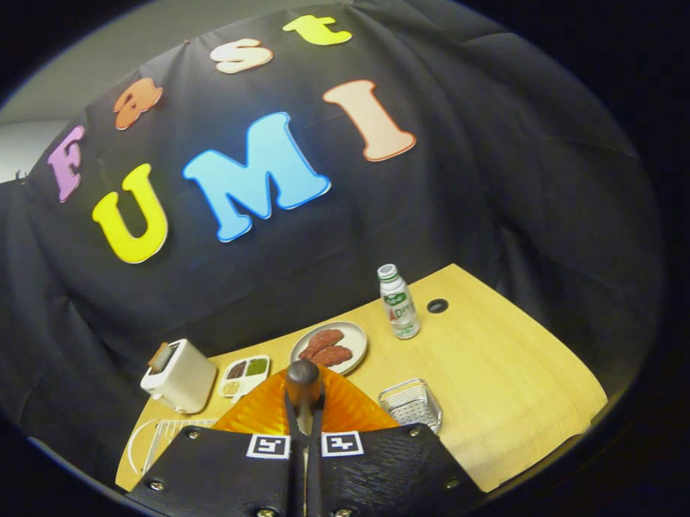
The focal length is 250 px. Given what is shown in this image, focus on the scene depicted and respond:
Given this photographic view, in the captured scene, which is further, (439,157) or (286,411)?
(439,157)

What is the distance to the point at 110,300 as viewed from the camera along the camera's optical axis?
58.0 centimetres

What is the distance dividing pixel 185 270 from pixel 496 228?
1014mm

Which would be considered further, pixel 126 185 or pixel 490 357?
pixel 126 185

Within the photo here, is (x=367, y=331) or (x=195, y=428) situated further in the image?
(x=367, y=331)

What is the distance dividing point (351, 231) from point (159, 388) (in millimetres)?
686

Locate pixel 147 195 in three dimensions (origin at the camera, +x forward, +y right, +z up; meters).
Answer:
(0.547, -0.584, 0.234)

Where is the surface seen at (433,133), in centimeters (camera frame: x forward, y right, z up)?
(62.9, 28.6, 43.6)

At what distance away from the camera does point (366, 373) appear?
1.495ft

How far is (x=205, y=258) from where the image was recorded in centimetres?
63.2

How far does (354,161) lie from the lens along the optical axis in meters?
0.63

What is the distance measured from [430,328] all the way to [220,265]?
59.0 cm

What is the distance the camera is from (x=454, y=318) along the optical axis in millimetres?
506

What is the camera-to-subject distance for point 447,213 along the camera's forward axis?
71.0 centimetres

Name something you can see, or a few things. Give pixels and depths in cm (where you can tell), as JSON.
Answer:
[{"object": "orange plate", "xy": [269, 415], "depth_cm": 8.0}, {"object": "table", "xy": [495, 382], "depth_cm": 30.7}, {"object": "wire basket", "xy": [411, 404]}, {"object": "bottle", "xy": [398, 301], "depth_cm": 46.6}, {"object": "spoon", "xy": [305, 388], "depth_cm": 9.1}]

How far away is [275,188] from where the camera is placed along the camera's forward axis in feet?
2.03

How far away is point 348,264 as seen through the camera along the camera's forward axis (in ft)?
2.32

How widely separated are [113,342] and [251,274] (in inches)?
29.93
